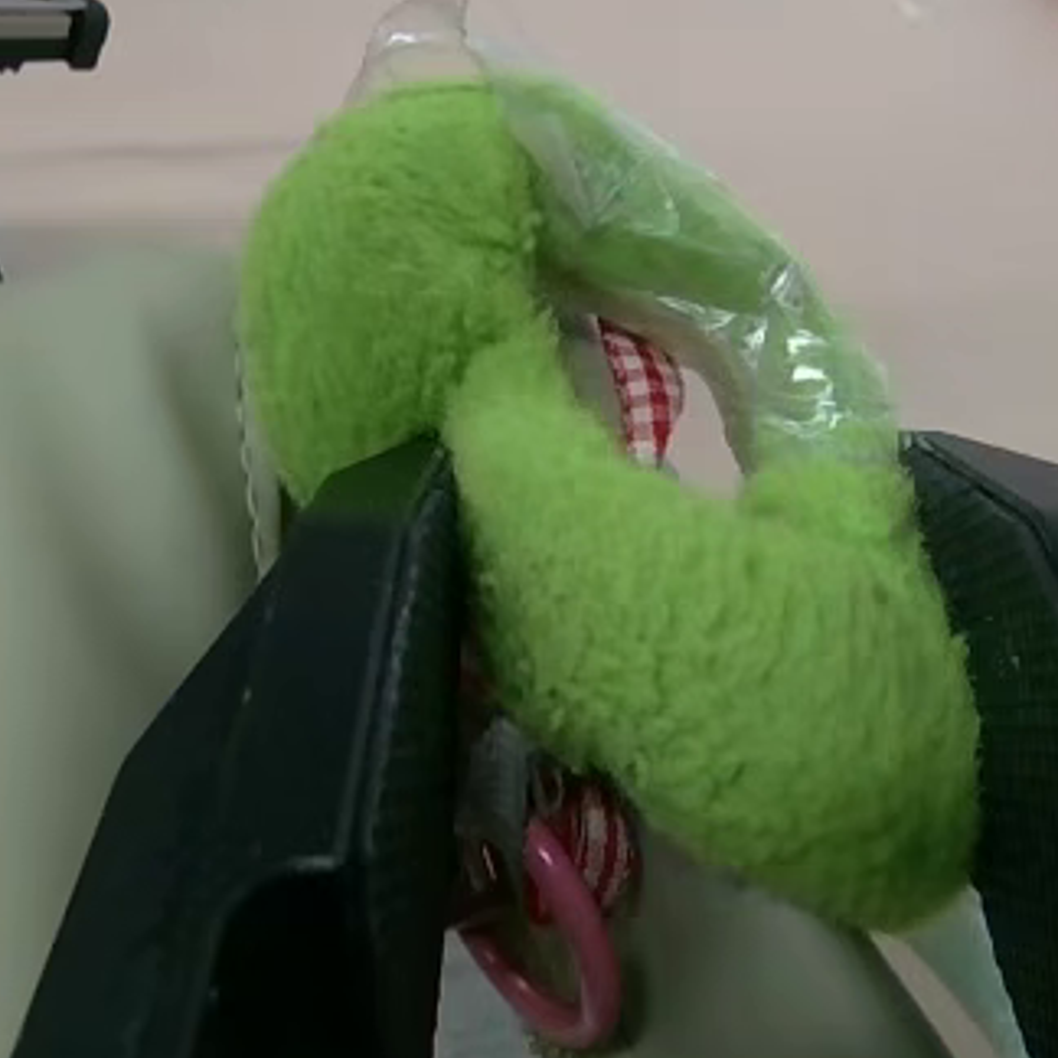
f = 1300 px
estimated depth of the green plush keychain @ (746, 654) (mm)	72
